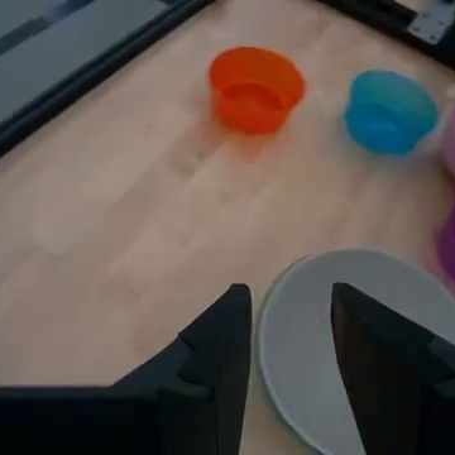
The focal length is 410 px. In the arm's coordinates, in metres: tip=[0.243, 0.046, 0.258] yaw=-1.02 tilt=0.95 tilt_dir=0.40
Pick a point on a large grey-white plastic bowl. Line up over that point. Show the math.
Large grey-white plastic bowl: at (296, 340)
Going straight down, the gripper lands at: (202, 435)
Gap right in the image ≈ 0.071 m
Gap up in the image ≈ 0.071 m
Image right, in the arm's axes = (cos(yaw), sin(yaw)) = (cos(-1.02), sin(-1.02)) = (0.523, -0.852)
Image up, in the arm's axes = (-sin(yaw), cos(yaw)) = (0.852, 0.523)
Move = gap right · image right + gap up · image up = 0.071 · (0.523, -0.852) + 0.071 · (0.852, 0.523) = (0.098, -0.023) m
Goal = tip + move = (0.243, 0.046) + (0.098, -0.023) = (0.341, 0.023) m
Distance to move = √(0.098² + (-0.023)²) = 0.101 m
Lined up before moving (within 0.02 m)? 0.101 ≥ 0.02, so no
